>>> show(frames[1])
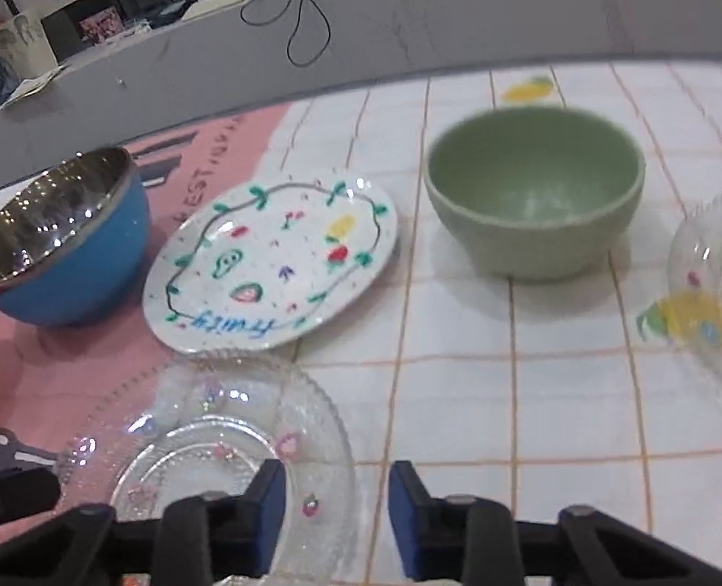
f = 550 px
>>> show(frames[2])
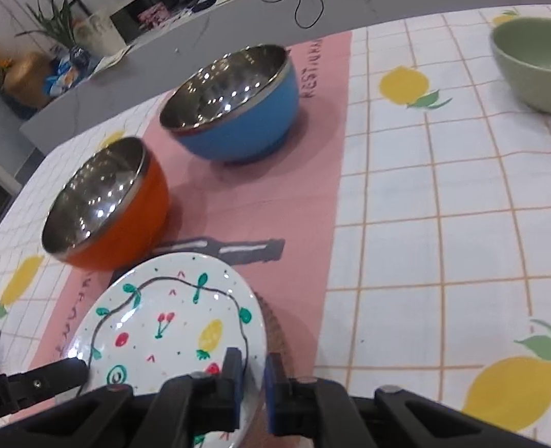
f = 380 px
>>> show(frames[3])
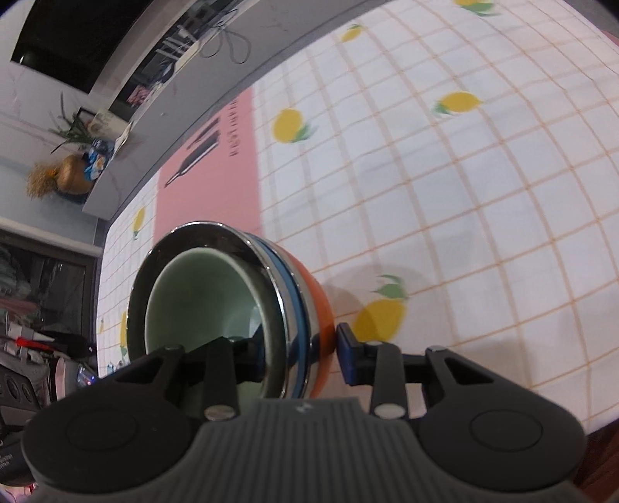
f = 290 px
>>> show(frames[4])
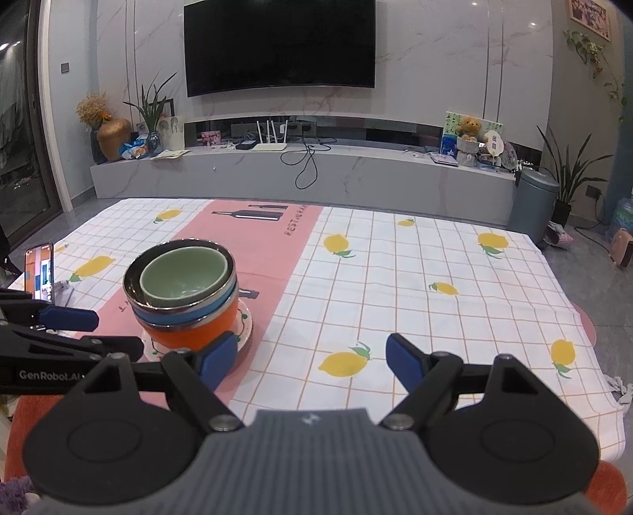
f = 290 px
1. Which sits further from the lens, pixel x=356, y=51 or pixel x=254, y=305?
Pixel x=356, y=51.
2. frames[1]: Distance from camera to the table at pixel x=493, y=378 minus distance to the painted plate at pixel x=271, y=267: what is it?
-0.078 m.
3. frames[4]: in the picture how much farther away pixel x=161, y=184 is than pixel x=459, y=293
1.445 m.
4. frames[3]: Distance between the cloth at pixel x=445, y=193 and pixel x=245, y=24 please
1.382 m.
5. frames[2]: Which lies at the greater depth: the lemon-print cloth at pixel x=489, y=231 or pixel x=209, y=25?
Pixel x=209, y=25.
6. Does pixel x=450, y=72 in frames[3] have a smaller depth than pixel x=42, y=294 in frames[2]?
Yes.
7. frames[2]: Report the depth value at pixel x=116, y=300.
0.209 m.
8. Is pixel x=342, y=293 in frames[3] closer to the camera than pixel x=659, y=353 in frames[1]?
No.
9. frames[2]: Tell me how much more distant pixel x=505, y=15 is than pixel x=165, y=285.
0.146 m.
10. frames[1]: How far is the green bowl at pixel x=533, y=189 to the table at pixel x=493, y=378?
0.106 m.
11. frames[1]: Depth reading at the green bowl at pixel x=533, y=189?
0.269 m.
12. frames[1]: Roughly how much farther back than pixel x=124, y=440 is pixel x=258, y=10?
1.049 m.
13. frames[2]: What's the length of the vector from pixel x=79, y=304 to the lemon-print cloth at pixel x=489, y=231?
0.355 m.
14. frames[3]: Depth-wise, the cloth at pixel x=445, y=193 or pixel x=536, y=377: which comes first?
Pixel x=536, y=377.
